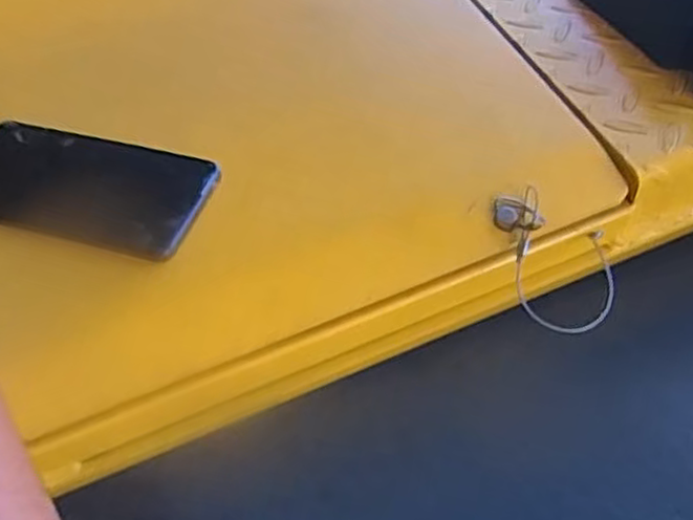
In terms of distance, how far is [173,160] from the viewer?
0.462 metres

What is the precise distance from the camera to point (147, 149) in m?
0.470

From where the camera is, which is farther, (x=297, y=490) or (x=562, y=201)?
(x=297, y=490)

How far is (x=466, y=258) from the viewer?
1.380 feet

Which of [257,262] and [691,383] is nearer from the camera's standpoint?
[257,262]

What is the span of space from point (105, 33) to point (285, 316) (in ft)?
0.969

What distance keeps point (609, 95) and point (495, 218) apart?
127 mm

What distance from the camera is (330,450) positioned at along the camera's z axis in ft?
1.792

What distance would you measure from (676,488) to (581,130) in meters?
0.258

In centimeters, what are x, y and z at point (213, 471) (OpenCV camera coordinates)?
(-9.1, 14.6, 51.7)

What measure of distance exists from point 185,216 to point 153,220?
18 millimetres

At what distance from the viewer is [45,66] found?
54.2 cm

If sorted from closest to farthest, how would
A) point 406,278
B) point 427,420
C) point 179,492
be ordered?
point 406,278 < point 179,492 < point 427,420

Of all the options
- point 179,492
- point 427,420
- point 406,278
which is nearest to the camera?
point 406,278

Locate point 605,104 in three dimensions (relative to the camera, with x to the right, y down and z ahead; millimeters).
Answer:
(167, -101, 465)

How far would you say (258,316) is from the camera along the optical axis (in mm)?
421

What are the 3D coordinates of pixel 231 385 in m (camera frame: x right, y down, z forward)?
(-0.064, 0.070, 0.419)

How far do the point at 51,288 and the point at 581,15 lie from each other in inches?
15.70

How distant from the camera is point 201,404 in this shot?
16.50 inches

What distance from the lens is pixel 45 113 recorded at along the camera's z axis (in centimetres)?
50.1

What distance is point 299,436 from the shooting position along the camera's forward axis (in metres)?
0.549

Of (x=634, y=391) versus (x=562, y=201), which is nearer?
(x=562, y=201)

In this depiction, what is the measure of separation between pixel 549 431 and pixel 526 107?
24.1 cm
